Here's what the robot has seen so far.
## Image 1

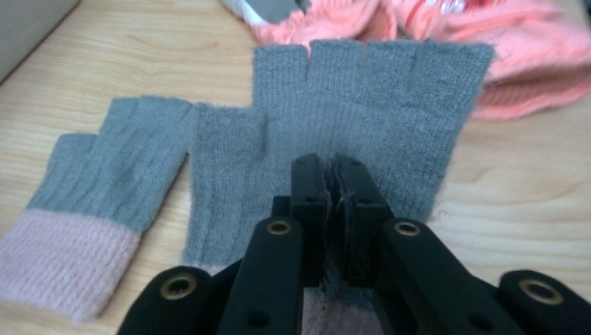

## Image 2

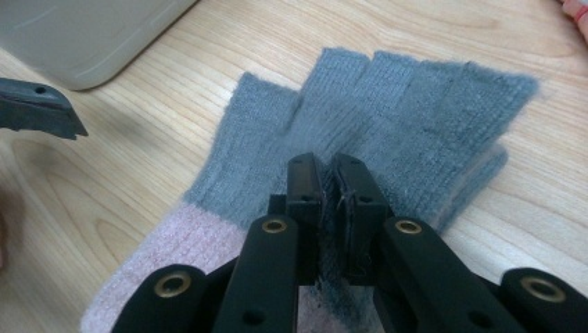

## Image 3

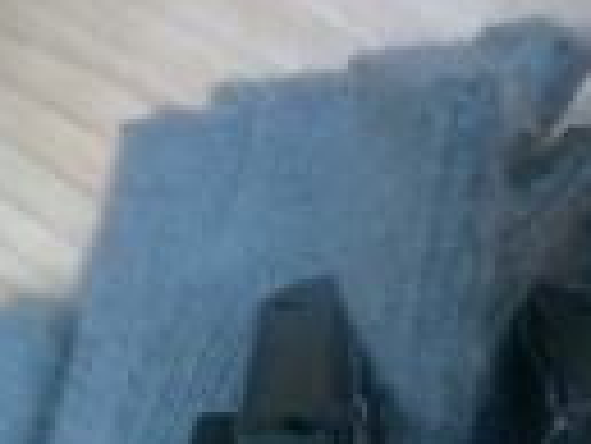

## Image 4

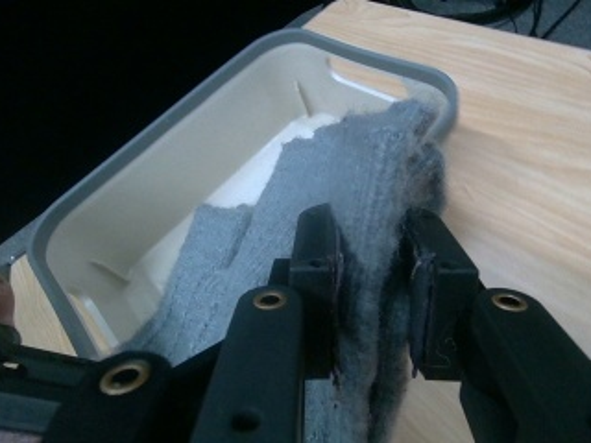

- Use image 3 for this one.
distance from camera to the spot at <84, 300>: 0.146 meters
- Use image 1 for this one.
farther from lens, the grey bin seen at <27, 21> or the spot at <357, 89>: the grey bin seen at <27, 21>
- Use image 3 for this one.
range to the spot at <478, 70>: 0.104 meters
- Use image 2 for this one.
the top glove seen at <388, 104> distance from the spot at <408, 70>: 0.017 meters
